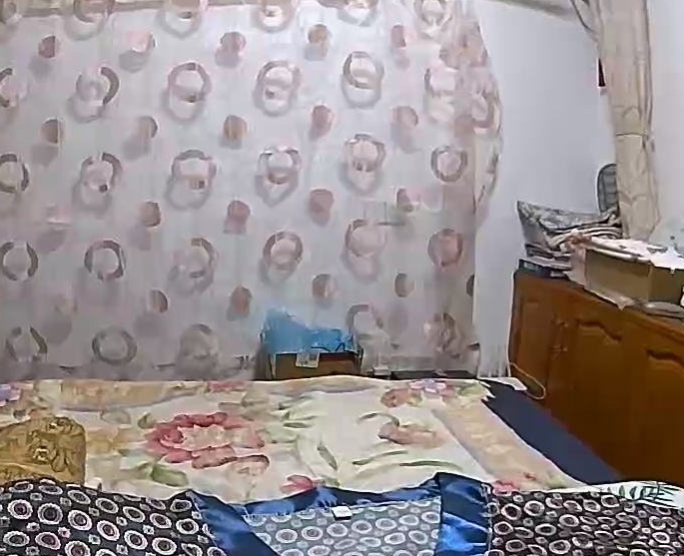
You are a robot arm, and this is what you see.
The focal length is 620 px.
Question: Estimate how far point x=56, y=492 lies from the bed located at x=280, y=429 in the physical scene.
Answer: I get 0.97 meters.

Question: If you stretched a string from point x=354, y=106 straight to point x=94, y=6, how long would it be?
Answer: About 1.00 meters apart.

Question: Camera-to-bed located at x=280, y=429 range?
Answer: Close to 1.29 meters.

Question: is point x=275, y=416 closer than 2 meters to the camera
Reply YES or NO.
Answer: YES

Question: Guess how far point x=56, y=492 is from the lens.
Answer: 0.34 meters.

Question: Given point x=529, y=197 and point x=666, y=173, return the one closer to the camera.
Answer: Point x=666, y=173 is nearer the lens.

